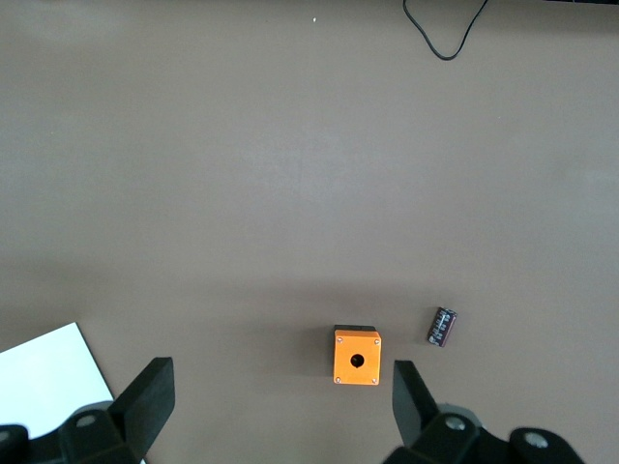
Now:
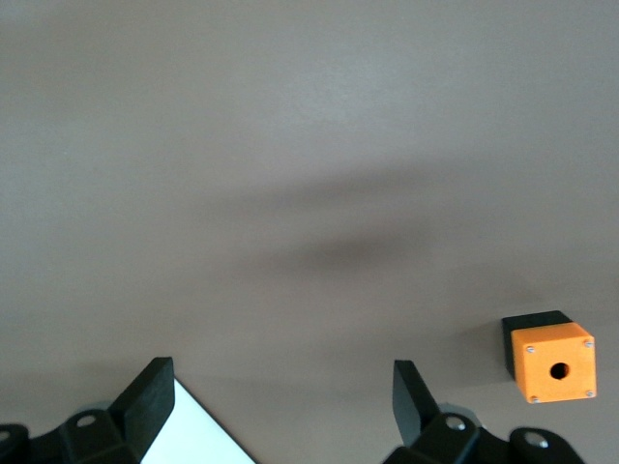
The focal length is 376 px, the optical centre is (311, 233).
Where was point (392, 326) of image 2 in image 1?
[256, 314]
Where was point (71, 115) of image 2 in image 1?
[68, 109]
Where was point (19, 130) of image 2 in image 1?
[25, 109]
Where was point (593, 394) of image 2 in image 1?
[376, 382]
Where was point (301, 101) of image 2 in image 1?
[229, 142]
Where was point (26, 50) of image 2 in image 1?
[53, 61]
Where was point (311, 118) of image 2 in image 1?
[233, 154]
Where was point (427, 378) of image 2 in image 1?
[274, 362]
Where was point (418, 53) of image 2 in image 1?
[308, 133]
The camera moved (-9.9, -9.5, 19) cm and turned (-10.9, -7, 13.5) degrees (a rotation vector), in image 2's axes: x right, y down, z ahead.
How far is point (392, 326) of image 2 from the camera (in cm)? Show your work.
Match in image 1: (256, 314)
Lens distortion: small
With the camera's turn undone = (256, 314) rotated by (10.9, 7, -13.5) degrees = (314, 246)
Parallax in y = 246 − 326 = -80 px
Pixels from centre = 246 − 233 = 13 px
Depth = (focal length × move down − pixels from centre × move ahead) / parallax = (376 × (-9.5) − 13 × 19) / (-80) = (-3572 − 247) / (-80) = -3819 / (-80) = 47.7 cm
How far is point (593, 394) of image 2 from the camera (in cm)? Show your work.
Match in image 1: (376, 382)
Lens distortion: small
With the camera's turn undone = (376, 382) rotated by (10.9, 7, -13.5) degrees = (444, 284)
Parallax in x = 444 − 593 = -149 px
Pixels from centre = 444 − 311 = 133 px
Depth = (focal length × move right − pixels from centre × move ahead) / parallax = (376 × (-9.9) − 133 × 19) / (-149) = (-3722.4 − 2527) / (-149) = -6249.4 / (-149) = 41.9 cm
